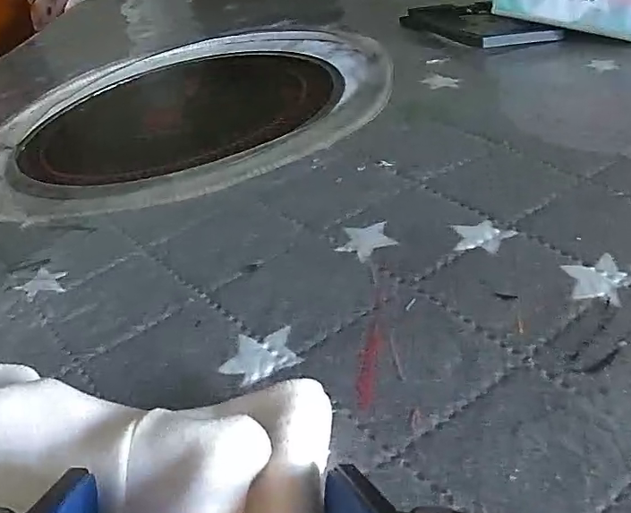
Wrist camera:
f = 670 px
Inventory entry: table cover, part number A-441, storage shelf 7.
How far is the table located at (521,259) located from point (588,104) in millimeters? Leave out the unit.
164
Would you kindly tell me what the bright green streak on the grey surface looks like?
The streak on the grey surface is actually red rather than green, and it looks like a narrow smear.
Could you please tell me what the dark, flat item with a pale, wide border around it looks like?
It looks like a dark brown oval panel or mat set inside a pale rim.
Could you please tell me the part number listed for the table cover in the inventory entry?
The part number listed for the table cover is A-441.
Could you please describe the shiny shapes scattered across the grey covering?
They are silvery five-pointed stars.
